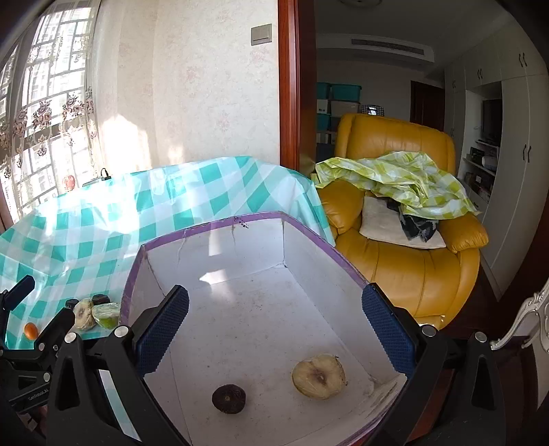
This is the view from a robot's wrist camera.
Pixel (177, 273) is how far from the camera in inches? Reply in plain English.
=> Depth: 12.9 in.
pixel (316, 170) vs pixel (358, 367), which is further away
Reply in plain English.
=> pixel (316, 170)
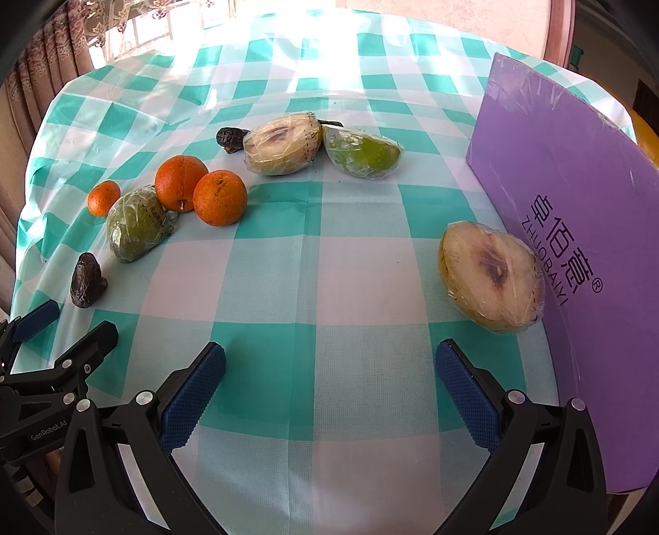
Pixel (285, 221) is how far from the camera in inches? Reply in plain English.
=> Depth: 6.4 in.
pixel (504, 210) vs pixel (333, 465), which is further away
Reply in plain English.
=> pixel (504, 210)
